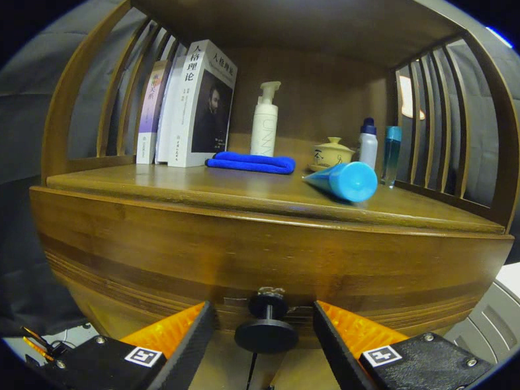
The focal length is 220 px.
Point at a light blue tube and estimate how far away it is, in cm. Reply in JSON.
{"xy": [346, 181], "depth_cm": 14.5}
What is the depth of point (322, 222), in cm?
12.8
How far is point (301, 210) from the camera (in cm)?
13.2
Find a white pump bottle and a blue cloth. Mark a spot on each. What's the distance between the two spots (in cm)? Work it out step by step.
White pump bottle: pixel (264, 124), depth ~ 36.1 cm
Blue cloth: pixel (226, 159), depth ~ 34.0 cm
Offset across the image ~ 10.4 cm
Depth offset = 36.1 - 34.0 = 2.1 cm
Total distance = sqrt(offset across the image**2 + depth offset**2) = sqrt(10.4**2 + 2.1**2) = 10.6 cm
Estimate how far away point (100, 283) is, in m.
0.155
